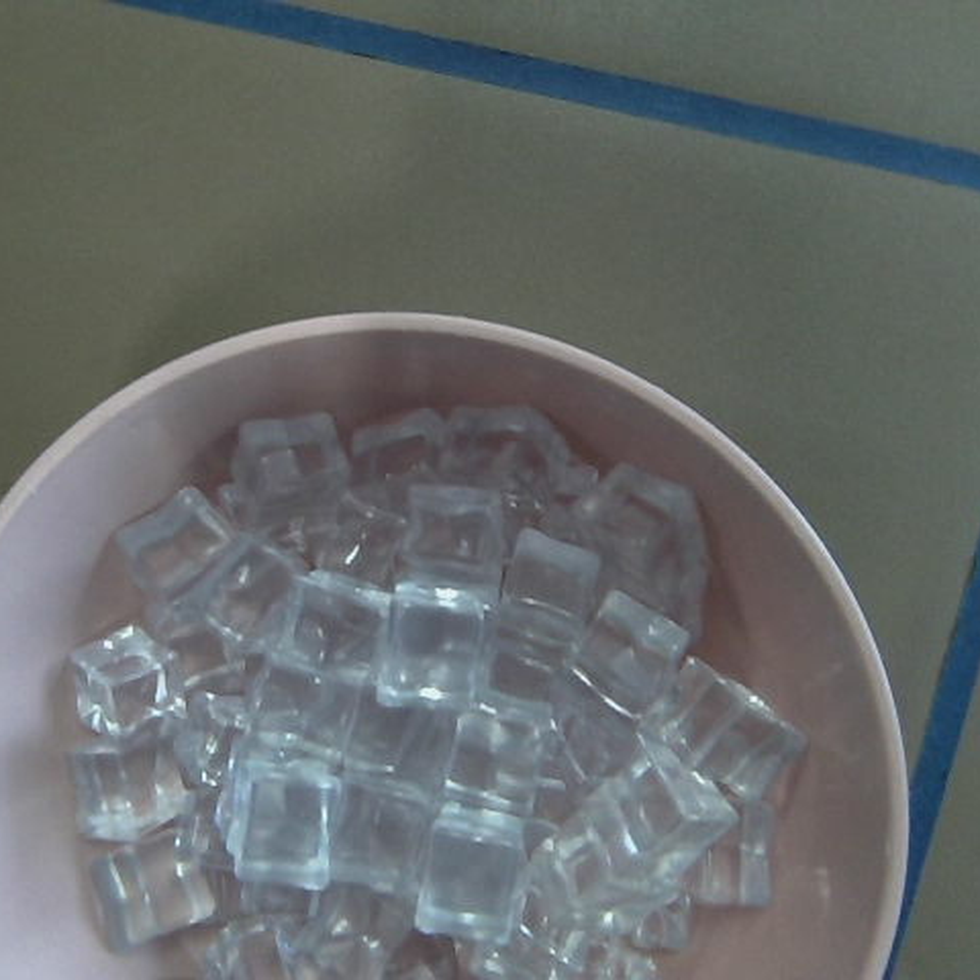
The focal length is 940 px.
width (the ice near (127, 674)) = 2.8 cm
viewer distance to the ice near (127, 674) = 24.3 cm
